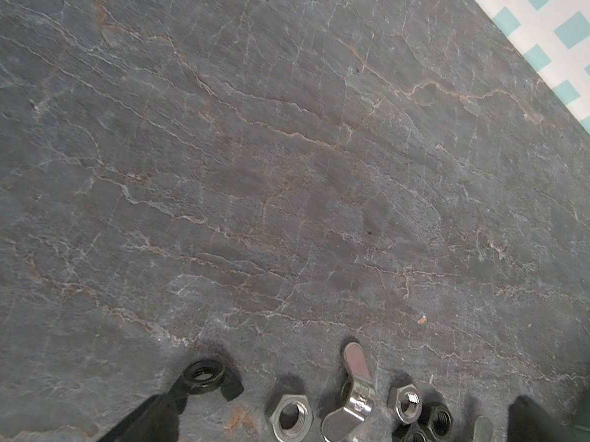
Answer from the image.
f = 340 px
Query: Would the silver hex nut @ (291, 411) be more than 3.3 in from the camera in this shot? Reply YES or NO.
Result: YES
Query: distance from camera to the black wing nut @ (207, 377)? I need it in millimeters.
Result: About 184 mm
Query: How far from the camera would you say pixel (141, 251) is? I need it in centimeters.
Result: About 19.6 cm
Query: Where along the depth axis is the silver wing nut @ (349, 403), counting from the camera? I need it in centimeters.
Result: About 19.5 cm
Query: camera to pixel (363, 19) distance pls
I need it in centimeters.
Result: About 29.7 cm
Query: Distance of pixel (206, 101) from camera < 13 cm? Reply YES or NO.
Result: NO
